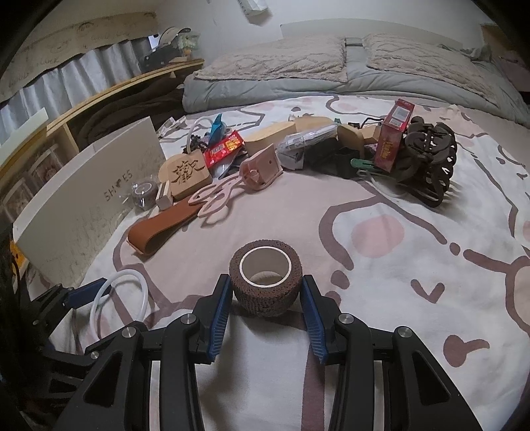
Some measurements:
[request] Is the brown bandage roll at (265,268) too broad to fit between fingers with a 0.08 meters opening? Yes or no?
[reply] no
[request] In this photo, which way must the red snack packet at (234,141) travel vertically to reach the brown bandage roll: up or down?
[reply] down
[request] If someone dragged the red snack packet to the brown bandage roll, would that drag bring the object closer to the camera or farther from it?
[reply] closer
